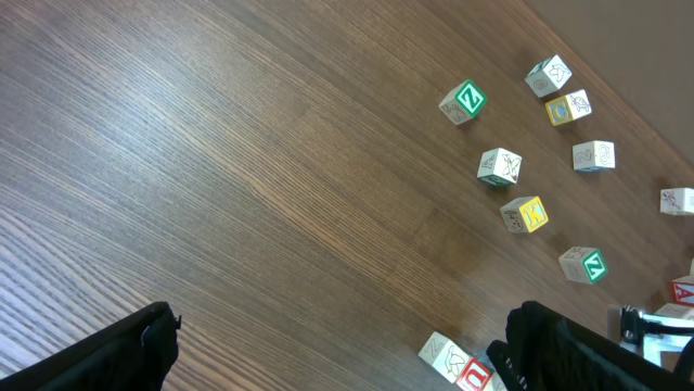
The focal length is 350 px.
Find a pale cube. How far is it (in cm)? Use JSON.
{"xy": [500, 164], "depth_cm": 36.2}
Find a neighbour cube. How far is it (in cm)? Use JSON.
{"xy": [548, 76], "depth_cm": 39.1}
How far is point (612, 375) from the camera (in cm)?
6.3
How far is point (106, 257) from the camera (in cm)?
28.5
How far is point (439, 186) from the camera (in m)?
0.37
